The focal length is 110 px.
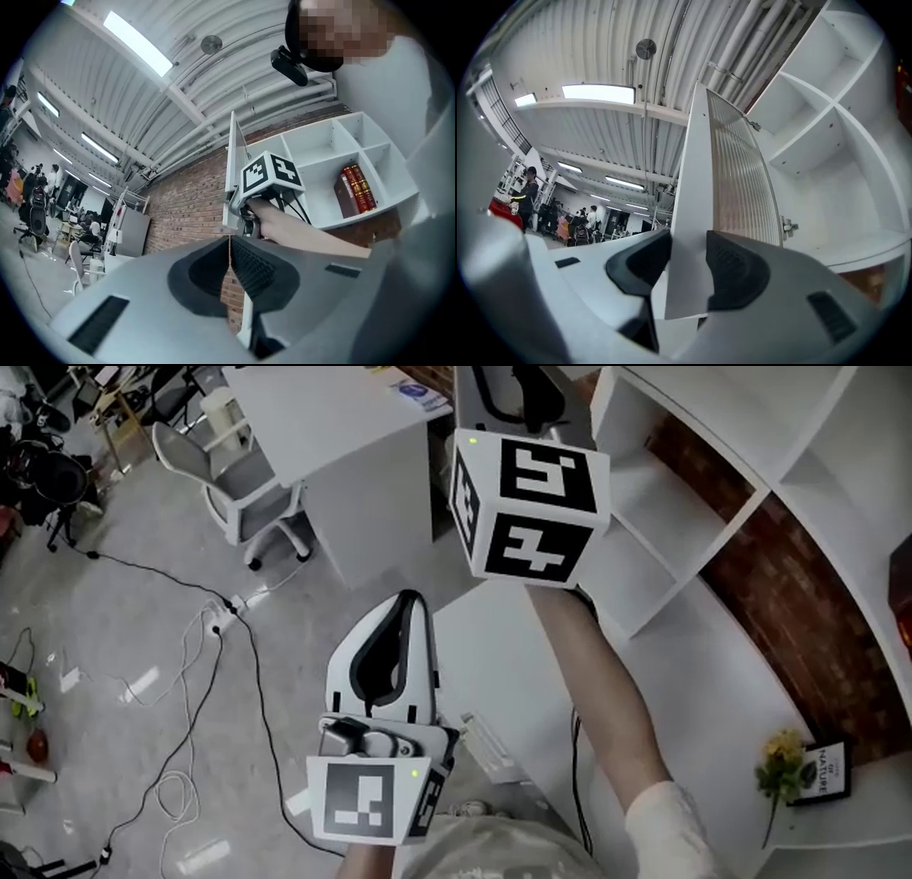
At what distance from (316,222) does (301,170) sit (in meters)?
0.34

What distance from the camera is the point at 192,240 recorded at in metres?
1.06

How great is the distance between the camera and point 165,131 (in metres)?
1.88

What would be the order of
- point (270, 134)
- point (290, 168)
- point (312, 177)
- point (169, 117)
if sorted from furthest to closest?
point (169, 117)
point (270, 134)
point (312, 177)
point (290, 168)

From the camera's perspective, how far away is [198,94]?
130.6 cm

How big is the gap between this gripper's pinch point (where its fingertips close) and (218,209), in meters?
1.01

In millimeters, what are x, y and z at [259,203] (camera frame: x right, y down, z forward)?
(55, 37, 180)

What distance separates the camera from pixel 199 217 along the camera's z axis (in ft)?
3.85

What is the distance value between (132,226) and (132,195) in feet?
3.11

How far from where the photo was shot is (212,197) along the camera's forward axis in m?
1.23

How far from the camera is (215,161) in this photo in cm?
156.1

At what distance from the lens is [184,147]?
172.6 cm

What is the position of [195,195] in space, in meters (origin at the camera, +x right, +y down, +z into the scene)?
(-0.438, 0.175, 1.418)

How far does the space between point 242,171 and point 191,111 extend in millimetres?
1615

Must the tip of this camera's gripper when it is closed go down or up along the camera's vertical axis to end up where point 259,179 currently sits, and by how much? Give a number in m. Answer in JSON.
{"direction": "up", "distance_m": 0.058}

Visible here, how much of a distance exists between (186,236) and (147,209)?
1880 millimetres

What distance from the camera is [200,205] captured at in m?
1.28

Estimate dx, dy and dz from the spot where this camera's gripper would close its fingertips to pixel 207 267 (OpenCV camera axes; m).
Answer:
(-0.024, 0.013, -0.040)

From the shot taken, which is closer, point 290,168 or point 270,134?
point 290,168

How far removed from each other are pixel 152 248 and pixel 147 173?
191.4cm

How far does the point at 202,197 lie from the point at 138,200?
2149 millimetres

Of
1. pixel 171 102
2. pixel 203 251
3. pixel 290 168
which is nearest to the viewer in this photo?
pixel 203 251

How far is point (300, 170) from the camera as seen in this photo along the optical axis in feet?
1.75

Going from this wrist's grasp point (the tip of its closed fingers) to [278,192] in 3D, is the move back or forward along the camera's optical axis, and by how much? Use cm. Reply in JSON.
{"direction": "forward", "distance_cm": 5.4}

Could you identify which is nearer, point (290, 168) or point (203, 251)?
point (203, 251)

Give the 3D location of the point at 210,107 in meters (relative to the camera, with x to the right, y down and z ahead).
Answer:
(-0.275, -1.197, 1.489)

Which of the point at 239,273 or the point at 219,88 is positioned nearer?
the point at 239,273
